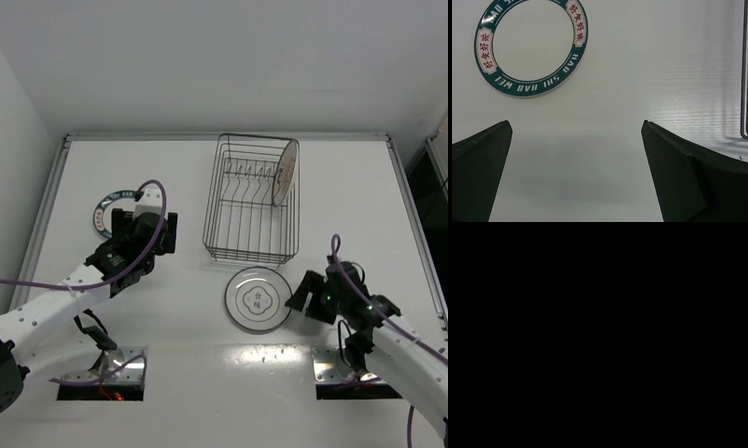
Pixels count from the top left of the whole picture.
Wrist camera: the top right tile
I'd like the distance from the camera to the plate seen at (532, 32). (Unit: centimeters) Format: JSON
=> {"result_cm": 34.2}
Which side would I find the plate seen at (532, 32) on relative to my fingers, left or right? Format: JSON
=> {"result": "left"}
